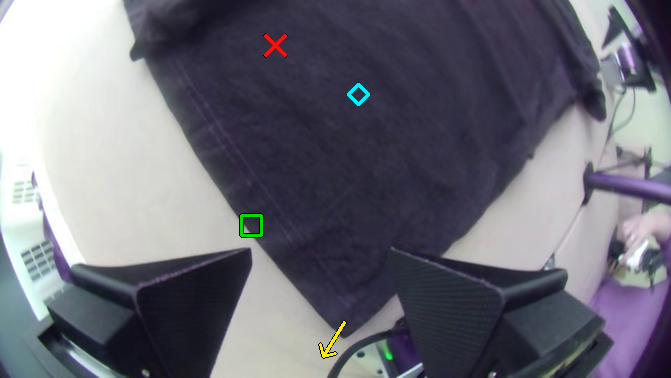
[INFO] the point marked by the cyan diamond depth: 158 mm
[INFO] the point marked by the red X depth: 150 mm
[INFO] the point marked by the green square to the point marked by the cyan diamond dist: 119 mm
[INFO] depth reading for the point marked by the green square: 166 mm
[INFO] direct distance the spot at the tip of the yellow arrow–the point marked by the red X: 261 mm
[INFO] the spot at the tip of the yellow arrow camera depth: 185 mm
